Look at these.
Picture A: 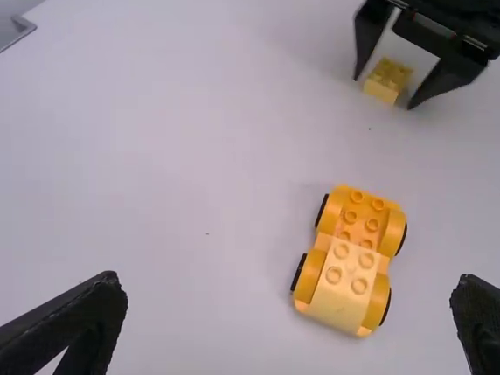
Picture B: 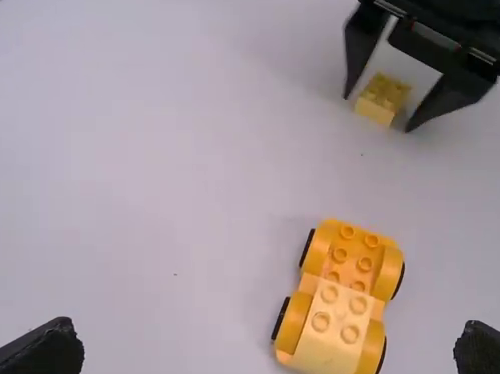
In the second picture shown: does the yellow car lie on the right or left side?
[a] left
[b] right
[b] right
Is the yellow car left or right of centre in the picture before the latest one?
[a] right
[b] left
[a] right
